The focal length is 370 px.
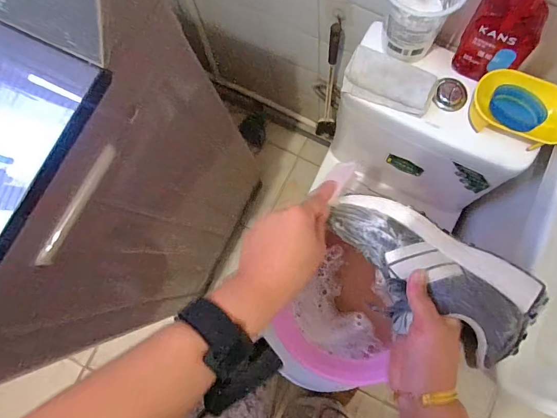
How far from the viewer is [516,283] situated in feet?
1.145

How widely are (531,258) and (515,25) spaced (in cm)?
31.7

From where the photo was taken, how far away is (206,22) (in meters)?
1.040

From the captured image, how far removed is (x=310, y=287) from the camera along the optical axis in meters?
0.746

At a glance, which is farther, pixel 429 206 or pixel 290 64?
pixel 290 64

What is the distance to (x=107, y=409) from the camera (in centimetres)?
27.2

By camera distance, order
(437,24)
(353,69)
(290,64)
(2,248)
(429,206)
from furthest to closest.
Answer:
(290,64) → (429,206) → (353,69) → (437,24) → (2,248)

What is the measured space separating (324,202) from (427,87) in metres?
0.291

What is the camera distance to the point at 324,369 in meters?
0.709

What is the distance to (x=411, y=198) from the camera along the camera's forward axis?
0.839 meters

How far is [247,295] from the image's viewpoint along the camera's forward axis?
0.325 metres

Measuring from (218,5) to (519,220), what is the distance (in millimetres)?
861

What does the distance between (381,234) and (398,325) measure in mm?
98

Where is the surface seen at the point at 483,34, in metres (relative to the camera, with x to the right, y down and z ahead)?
(0.289, -0.246, 0.469)

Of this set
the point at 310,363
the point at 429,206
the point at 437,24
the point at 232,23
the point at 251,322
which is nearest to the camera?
the point at 251,322

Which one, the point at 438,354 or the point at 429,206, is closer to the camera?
the point at 438,354

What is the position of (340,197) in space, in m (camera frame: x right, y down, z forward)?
(0.076, -0.015, 0.433)

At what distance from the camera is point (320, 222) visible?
397 mm

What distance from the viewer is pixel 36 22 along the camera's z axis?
0.387 meters

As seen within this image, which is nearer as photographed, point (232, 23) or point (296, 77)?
point (232, 23)

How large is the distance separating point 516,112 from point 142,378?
55.3 centimetres

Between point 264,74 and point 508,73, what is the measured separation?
845 mm

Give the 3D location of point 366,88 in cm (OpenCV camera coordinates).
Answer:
(14.4, -19.6, 57.1)
